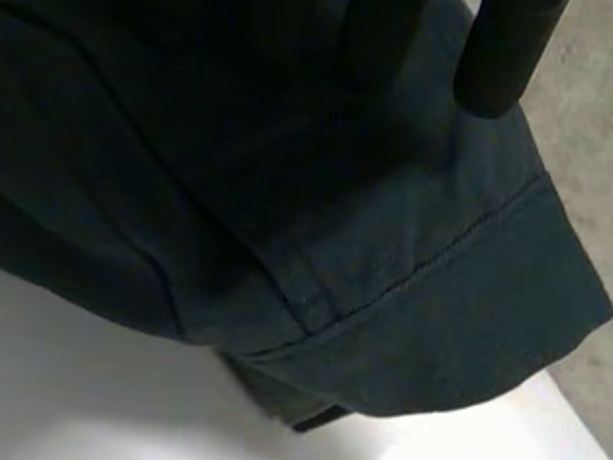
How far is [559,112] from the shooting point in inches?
24.58

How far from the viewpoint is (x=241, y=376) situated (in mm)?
353

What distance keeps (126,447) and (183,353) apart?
0.195 ft

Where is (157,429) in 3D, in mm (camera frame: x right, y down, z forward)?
(-59, 79, 299)

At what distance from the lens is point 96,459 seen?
26.9 centimetres

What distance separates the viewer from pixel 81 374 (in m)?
0.284

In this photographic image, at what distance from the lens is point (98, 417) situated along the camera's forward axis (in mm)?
280

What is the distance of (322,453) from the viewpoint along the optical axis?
1.200 feet

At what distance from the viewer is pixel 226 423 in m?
0.329

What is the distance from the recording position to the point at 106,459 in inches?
10.75

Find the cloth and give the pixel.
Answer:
(339, 235)

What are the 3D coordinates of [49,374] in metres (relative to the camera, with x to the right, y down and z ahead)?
(-0.094, 0.054, 0.274)
